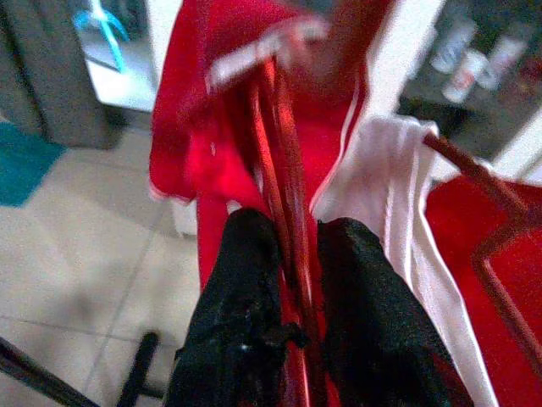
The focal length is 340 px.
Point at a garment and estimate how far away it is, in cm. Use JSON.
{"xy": [383, 342], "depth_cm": 5.8}
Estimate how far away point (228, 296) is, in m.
0.064
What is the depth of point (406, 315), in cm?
6.1
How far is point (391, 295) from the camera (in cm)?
6.4
